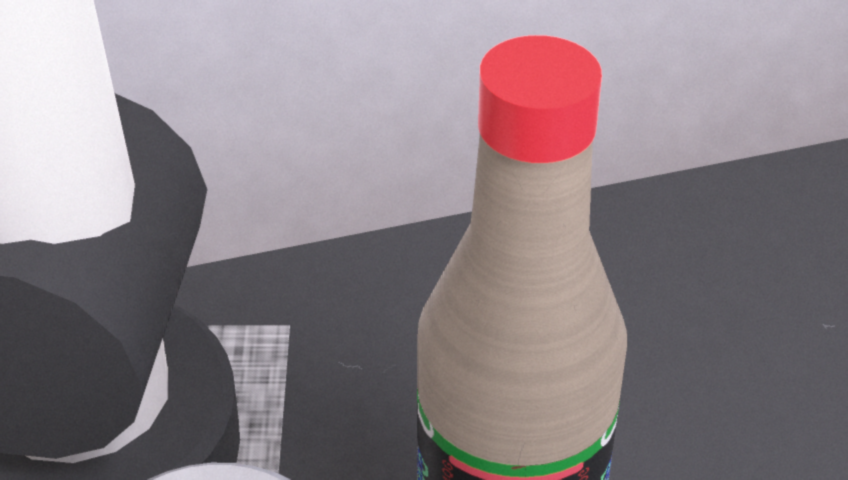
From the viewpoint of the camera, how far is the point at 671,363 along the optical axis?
0.623m

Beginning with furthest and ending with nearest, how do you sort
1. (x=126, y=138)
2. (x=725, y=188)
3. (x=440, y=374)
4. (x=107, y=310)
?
(x=725, y=188) → (x=126, y=138) → (x=107, y=310) → (x=440, y=374)

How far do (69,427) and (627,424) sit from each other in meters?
0.217

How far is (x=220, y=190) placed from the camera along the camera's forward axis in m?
1.059

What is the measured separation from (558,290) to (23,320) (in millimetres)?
168

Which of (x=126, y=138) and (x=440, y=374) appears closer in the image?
(x=440, y=374)

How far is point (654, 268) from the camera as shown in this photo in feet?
2.176

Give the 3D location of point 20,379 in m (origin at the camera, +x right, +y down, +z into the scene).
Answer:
(-0.127, 0.044, 0.489)

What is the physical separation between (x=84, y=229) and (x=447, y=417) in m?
0.129

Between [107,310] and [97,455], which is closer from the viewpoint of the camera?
[107,310]

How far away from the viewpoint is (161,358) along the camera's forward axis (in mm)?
549

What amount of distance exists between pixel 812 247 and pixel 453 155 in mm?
456

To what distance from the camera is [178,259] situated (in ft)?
1.708

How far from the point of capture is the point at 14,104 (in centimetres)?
43.7

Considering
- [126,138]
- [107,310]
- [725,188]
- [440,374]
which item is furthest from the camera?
[725,188]

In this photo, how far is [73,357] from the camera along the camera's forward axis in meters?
0.479

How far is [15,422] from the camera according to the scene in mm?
505

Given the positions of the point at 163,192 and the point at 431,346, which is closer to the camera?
the point at 431,346

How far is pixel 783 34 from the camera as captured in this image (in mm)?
1114

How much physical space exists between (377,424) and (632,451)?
0.098 meters

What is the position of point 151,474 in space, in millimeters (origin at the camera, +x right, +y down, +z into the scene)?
(-94, 81, 536)

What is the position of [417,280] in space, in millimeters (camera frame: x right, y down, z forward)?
(-3, 17, 657)

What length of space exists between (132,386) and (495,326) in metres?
0.133
